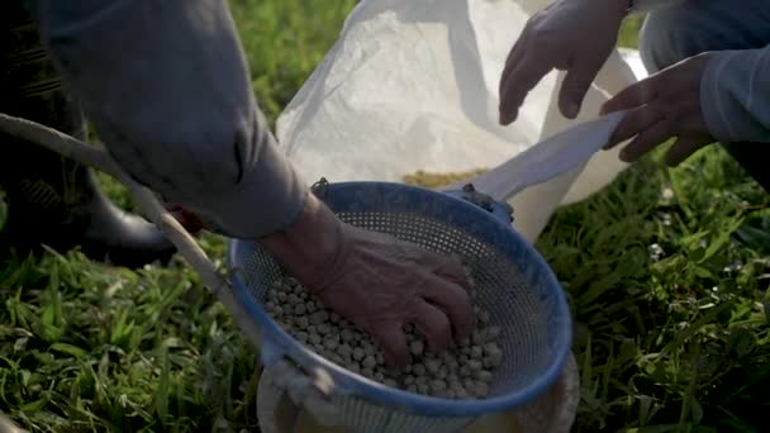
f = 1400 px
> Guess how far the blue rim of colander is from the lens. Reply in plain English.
Maybe 1.23 m.
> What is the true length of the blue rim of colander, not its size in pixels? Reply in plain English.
That's around 0.29 m.
